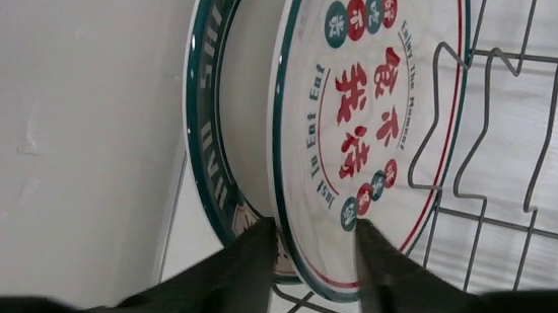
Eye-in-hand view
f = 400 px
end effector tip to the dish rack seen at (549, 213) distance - 20 cm.
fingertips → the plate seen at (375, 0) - 11 cm.
